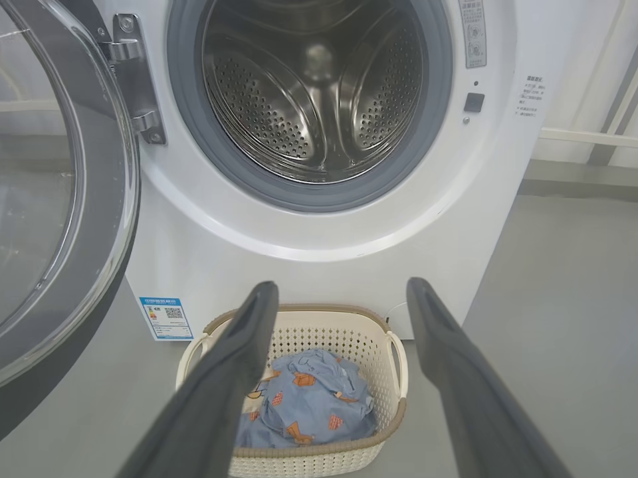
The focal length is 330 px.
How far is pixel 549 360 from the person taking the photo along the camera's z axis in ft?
1.941

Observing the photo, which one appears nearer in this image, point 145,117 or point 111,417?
point 145,117

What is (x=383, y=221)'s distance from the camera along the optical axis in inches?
18.70

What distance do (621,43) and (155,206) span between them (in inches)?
61.11

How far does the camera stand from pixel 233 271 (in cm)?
50.9

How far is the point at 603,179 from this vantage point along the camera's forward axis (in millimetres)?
1227

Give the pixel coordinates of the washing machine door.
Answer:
(5, 200)

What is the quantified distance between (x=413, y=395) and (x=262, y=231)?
36.5 cm

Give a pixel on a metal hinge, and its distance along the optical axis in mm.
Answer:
(134, 79), 355 mm

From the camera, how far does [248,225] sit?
19.01 inches

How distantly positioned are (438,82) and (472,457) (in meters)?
0.394

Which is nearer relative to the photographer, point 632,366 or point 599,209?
point 632,366

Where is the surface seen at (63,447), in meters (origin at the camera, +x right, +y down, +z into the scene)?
(-0.359, 0.295, 0.481)

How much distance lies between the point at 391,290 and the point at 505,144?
276 mm

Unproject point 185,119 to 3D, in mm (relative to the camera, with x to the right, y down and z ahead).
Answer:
(-155, -141, 395)

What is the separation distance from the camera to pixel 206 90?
38.9cm

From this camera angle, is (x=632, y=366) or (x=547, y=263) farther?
(x=547, y=263)

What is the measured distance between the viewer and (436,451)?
0.468 m

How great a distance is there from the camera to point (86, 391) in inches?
21.68
